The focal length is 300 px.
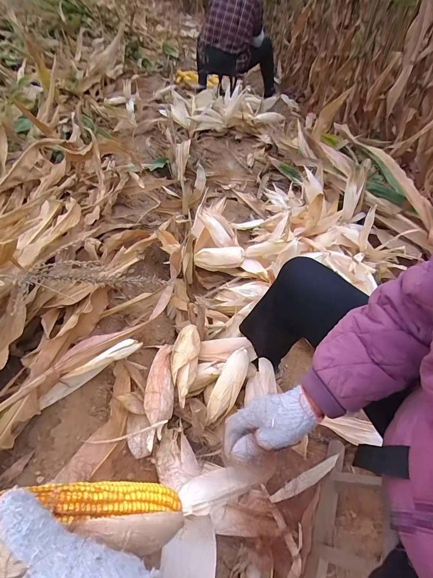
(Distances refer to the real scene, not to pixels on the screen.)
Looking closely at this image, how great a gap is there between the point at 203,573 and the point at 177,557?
0.114 ft

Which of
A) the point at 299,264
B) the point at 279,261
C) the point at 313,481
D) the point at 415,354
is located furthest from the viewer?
the point at 279,261

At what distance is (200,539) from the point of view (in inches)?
15.09

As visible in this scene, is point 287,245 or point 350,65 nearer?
point 287,245

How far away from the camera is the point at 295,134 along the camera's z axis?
1.887 meters

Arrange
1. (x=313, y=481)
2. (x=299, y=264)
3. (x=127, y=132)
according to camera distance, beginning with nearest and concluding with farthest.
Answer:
(x=299, y=264) → (x=313, y=481) → (x=127, y=132)

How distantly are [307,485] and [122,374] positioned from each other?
19.58 inches

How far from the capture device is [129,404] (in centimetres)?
71.0

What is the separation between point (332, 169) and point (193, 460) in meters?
1.277

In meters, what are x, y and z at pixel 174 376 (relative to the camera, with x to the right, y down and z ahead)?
(-0.104, 0.217, 0.759)

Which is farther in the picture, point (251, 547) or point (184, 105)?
point (184, 105)

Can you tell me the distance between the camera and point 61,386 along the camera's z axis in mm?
687

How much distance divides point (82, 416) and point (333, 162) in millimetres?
1362

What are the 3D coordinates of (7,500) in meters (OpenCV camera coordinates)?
(-0.144, 0.145, 0.210)

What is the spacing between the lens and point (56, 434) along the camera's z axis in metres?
0.670

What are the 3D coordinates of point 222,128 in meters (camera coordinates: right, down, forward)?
(0.043, -1.169, 2.184)

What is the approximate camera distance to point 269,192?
5.037ft

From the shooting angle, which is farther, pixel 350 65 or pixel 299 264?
pixel 350 65

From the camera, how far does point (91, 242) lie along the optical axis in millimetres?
968

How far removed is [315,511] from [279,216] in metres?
0.962

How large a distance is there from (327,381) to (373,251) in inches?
35.96

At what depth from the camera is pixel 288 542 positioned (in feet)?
1.926

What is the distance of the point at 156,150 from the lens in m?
1.853
